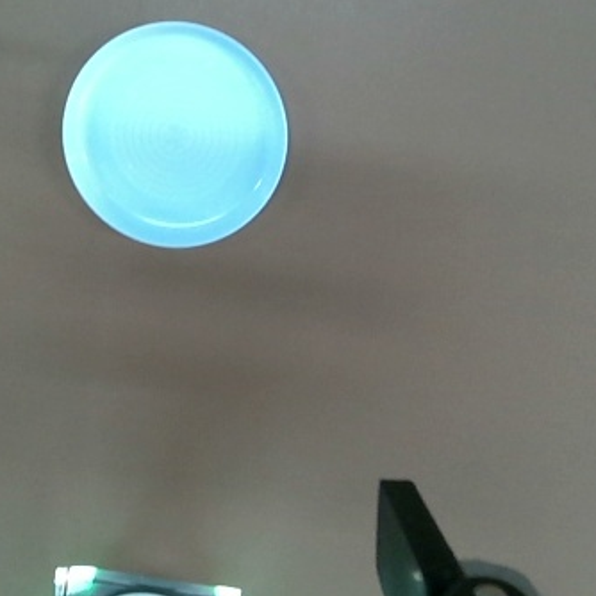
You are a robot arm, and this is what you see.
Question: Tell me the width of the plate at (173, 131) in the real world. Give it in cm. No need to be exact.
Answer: 18 cm

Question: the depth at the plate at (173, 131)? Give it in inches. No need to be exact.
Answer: 23 in

